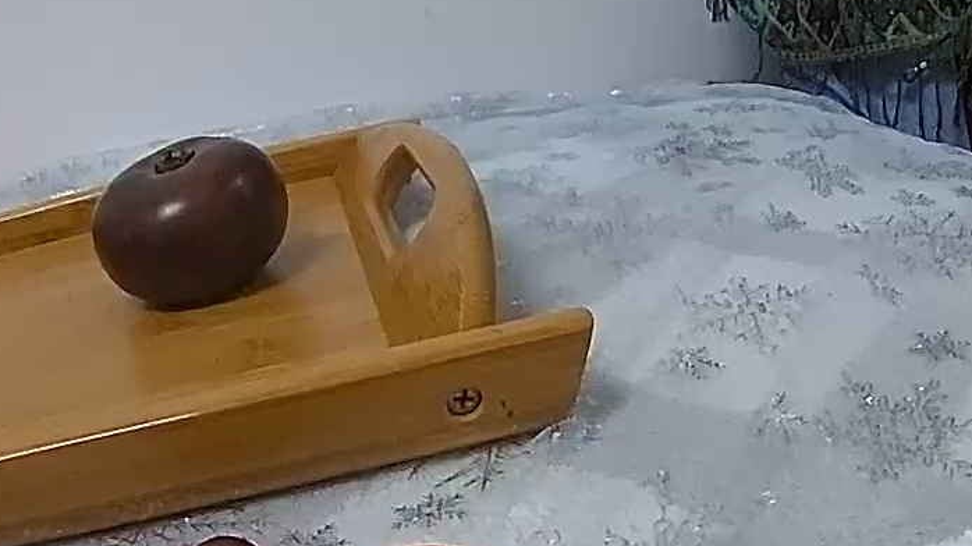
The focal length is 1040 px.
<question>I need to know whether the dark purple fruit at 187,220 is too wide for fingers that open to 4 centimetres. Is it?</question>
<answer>yes</answer>
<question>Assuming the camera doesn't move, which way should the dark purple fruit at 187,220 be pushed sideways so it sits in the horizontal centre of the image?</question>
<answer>right</answer>
